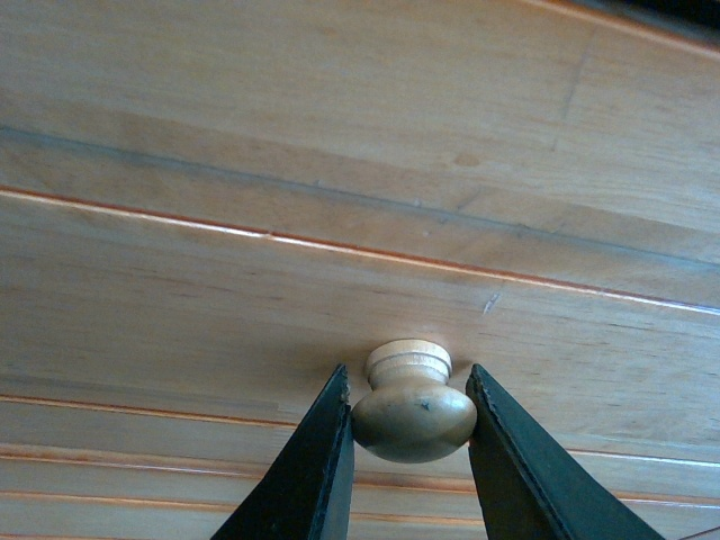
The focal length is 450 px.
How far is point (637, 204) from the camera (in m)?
0.07
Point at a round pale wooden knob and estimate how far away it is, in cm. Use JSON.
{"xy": [413, 419], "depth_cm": 8.1}
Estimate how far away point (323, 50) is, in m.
0.05
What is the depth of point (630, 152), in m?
0.06
